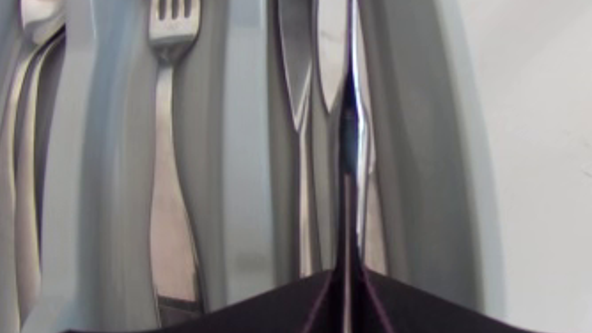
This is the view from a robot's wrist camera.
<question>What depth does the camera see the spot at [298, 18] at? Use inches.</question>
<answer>Approx. 6.5 inches</answer>
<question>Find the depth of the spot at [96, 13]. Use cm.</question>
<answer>Approx. 13.1 centimetres</answer>
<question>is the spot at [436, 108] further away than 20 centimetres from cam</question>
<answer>Nope</answer>
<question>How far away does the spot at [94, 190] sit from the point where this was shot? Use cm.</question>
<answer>Approx. 13.0 centimetres</answer>
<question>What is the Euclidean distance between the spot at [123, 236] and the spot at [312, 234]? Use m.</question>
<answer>Approx. 0.069 metres</answer>
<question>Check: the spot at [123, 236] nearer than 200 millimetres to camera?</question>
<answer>Yep</answer>
